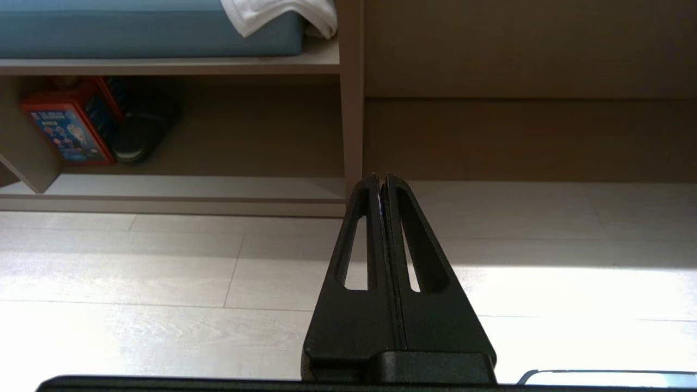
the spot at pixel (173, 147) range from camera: 1002 millimeters
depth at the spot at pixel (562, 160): 1025 millimeters
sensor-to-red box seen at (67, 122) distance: 864 millimeters
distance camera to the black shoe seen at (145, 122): 979 millimeters
